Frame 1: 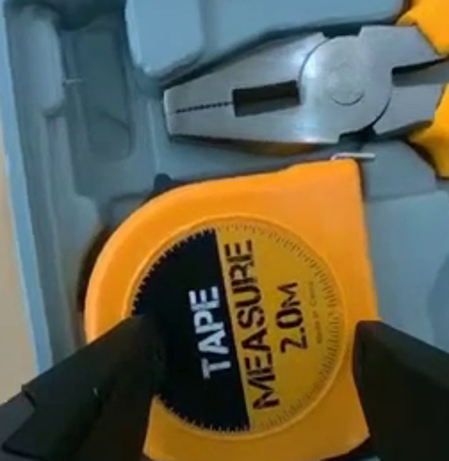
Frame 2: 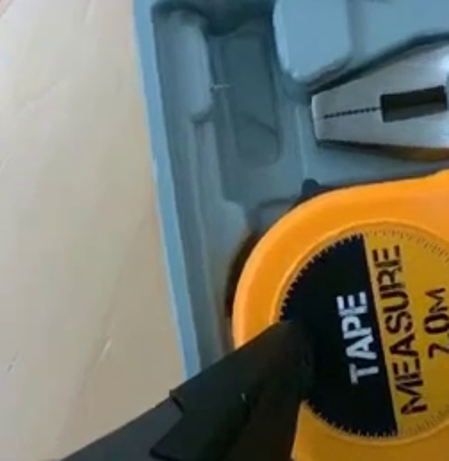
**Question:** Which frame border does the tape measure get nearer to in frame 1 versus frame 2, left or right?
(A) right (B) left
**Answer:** (B)

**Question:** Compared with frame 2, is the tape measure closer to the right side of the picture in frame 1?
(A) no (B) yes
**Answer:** (A)

